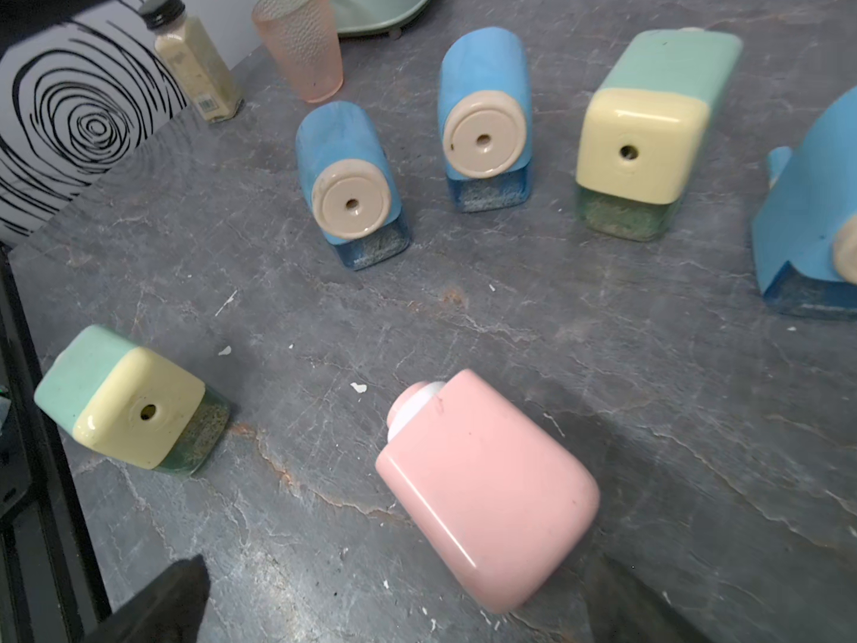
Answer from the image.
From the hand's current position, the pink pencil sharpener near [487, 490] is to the right.
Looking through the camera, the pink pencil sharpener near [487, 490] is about 5 inches away.
